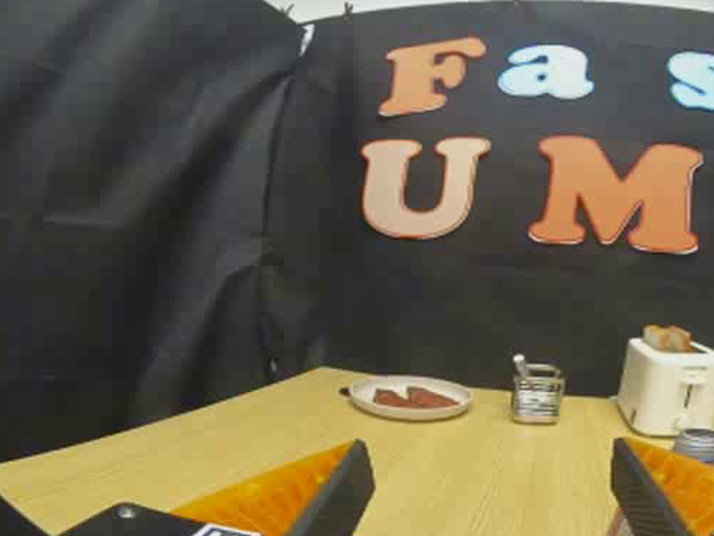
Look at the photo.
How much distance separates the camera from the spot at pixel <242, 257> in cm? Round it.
106 cm

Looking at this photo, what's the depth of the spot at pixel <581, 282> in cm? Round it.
81 cm

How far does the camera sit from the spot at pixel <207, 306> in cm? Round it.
100 cm

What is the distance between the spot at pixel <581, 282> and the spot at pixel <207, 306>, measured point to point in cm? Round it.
77 cm

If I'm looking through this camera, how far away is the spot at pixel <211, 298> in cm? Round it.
101 cm

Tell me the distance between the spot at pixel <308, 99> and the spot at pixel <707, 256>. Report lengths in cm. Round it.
98 cm

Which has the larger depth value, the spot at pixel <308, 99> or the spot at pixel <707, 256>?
the spot at pixel <308, 99>

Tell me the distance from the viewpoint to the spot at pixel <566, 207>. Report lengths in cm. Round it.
82 cm

